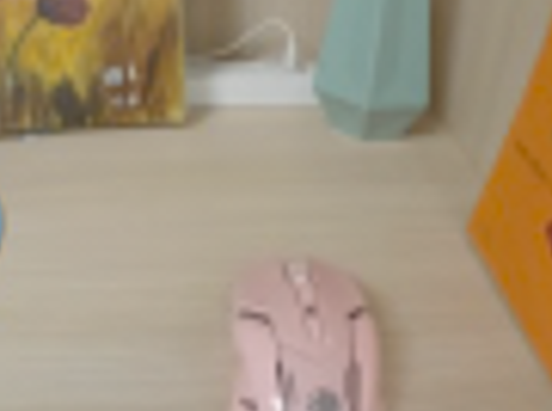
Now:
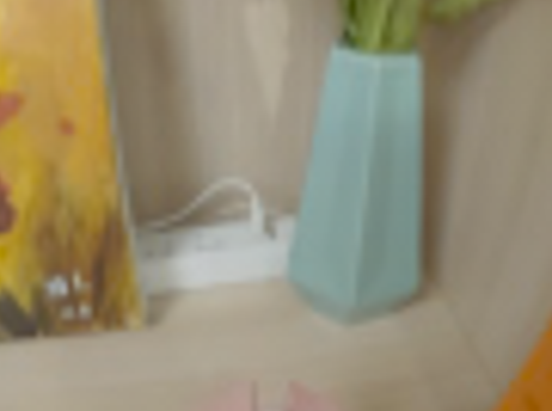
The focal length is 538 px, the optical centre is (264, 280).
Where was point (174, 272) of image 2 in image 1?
[214, 89]
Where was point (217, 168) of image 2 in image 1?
[260, 12]
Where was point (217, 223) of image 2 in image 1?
[256, 59]
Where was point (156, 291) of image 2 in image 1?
[196, 102]
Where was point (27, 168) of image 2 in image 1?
out of view
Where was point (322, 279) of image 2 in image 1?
[343, 83]
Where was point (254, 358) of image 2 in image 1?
[278, 152]
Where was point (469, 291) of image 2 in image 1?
[473, 120]
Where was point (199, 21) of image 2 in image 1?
out of view
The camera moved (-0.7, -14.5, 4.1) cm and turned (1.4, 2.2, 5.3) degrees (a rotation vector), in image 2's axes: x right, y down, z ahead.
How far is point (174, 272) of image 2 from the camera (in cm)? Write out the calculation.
Match in image 1: (214, 89)
Lens distortion: too large to triangulate
Depth by eye ≈ 41.9 cm
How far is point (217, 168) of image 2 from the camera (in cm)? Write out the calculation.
Match in image 1: (260, 12)
Lens distortion: too large to triangulate
Depth by eye ≈ 44.9 cm
